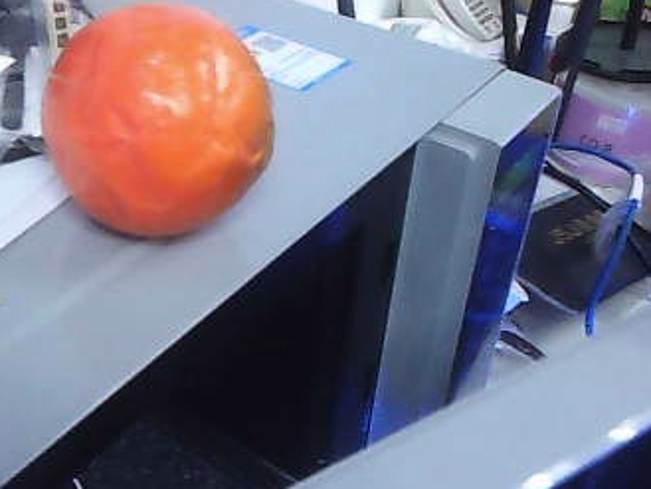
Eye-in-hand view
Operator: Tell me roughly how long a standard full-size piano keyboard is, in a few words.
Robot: About 1.2 metres
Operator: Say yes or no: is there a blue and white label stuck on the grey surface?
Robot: Yes, there is.
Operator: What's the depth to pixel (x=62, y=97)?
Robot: 27.4 centimeters or so.
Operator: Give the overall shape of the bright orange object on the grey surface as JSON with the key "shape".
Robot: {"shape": "round"}
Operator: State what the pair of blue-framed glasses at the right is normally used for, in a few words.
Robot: Helping someone see
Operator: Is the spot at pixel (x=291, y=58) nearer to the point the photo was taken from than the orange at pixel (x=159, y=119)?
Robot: no
